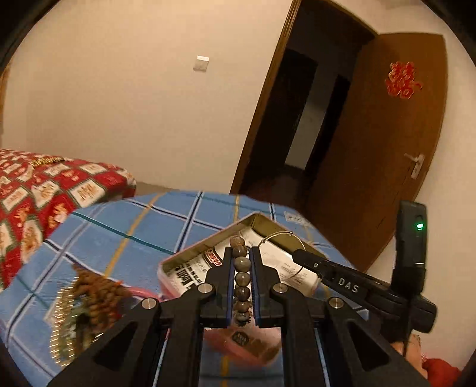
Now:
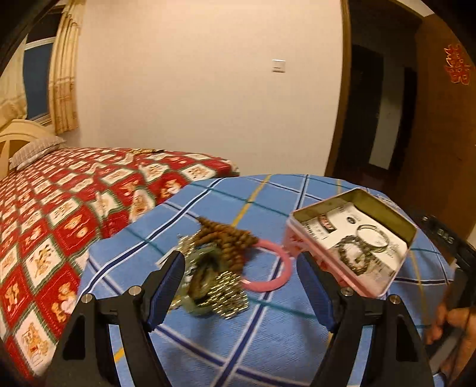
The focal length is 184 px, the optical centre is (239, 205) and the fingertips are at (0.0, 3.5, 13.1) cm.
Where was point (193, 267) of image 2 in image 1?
[70, 330]
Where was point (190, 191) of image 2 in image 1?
[71, 224]
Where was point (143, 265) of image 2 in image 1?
[35, 322]
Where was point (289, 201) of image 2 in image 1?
[173, 232]
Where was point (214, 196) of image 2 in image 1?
[93, 230]
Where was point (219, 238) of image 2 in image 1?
[89, 295]
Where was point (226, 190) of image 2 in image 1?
[106, 222]
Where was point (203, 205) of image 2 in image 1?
[81, 243]
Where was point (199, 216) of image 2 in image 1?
[75, 260]
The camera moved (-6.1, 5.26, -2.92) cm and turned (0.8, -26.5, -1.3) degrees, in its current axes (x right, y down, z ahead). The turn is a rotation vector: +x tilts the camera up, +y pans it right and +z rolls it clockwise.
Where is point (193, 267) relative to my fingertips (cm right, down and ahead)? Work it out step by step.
Match in image 1: (70, 330)
Lens distortion: too large to triangulate
Depth ≈ 16.9 cm
Right of the camera ≈ -4.6 cm
Down from the camera ≈ 6.1 cm
From the fingertips = (right, down, depth) - fingertips = (-4.6, 6.1, 16.9) - (0.0, 3.5, 13.1) = (-4.6, 2.6, 3.8) cm
Between the fingers? no
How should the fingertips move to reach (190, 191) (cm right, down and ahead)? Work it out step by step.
Match in image 1: (71, 224)
Lens distortion: too large to triangulate
Depth ≈ 31.8 cm
Right of the camera ≈ -8.8 cm
Down from the camera ≈ -2.5 cm
From the fingertips = (right, down, depth) - fingertips = (-8.8, -2.5, 31.8) - (0.0, 3.5, 13.1) = (-8.8, -6.0, 18.7) cm
Between the fingers? no
